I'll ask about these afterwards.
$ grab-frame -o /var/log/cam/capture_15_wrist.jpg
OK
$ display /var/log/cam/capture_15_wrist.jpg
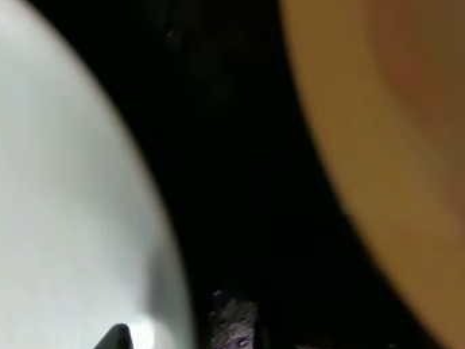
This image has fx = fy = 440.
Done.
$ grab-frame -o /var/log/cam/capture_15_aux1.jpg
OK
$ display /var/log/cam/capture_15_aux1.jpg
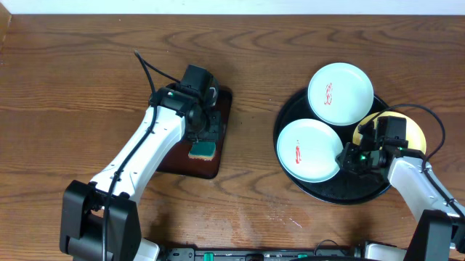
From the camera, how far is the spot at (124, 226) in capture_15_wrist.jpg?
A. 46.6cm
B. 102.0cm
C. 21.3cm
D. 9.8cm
D
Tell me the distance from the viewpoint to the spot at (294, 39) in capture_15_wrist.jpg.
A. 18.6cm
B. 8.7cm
B
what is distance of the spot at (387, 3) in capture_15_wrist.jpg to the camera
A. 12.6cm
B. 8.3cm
B
